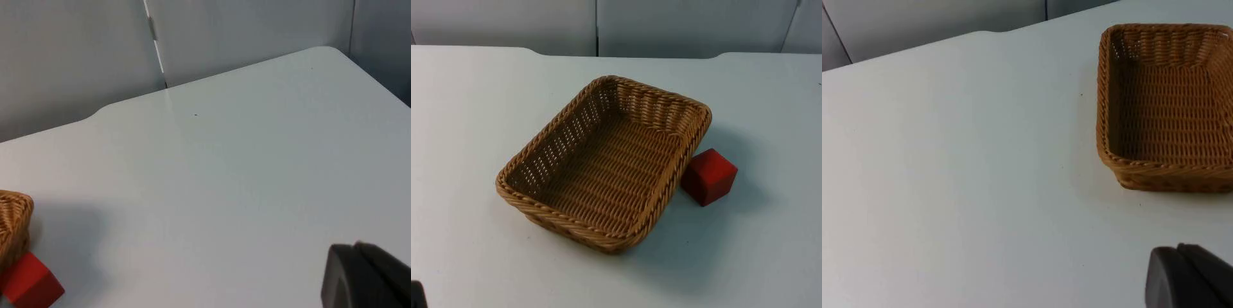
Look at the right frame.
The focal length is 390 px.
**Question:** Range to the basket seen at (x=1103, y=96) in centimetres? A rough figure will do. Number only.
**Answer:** 52

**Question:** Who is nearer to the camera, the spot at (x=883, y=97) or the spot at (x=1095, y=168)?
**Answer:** spot at (x=1095, y=168)

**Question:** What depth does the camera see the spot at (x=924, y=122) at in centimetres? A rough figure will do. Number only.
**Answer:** 59

